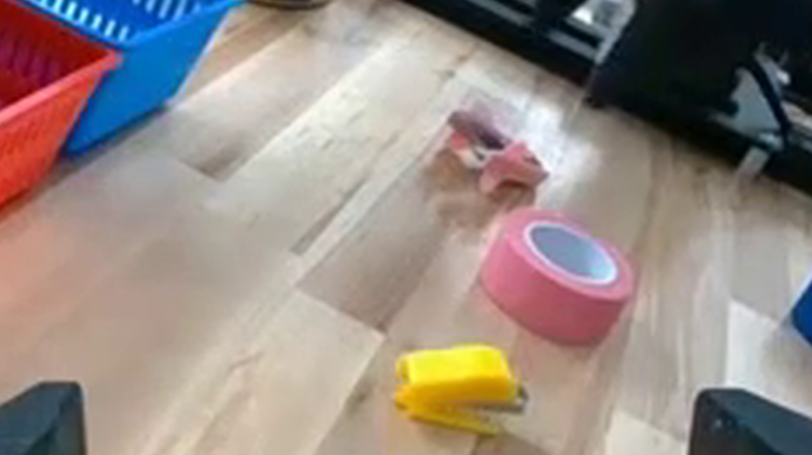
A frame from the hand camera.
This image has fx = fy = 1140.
For a person standing where the camera is and facing the same way, which hand, left or right, is farther from the pink tape roll?
A) left
B) right
A

Should a centred tool travel towards or away from the right side of the frame to grab the pink tape roll?
A) away from
B) towards
B

